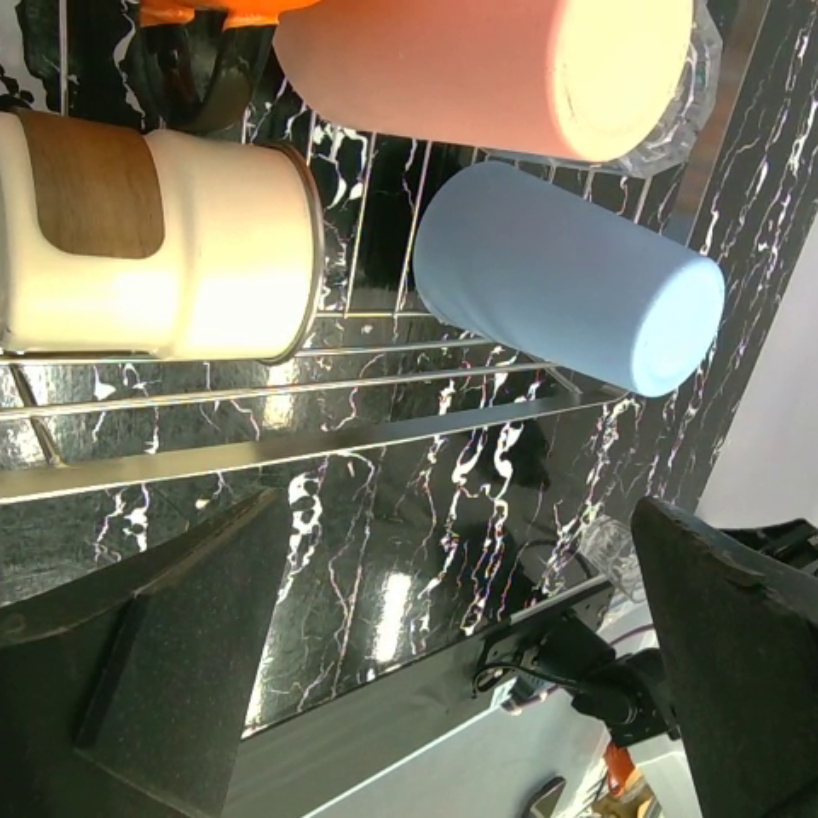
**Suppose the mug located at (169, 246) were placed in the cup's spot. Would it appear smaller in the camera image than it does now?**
Yes

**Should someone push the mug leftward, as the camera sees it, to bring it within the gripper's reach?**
No

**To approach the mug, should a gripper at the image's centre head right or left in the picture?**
Left

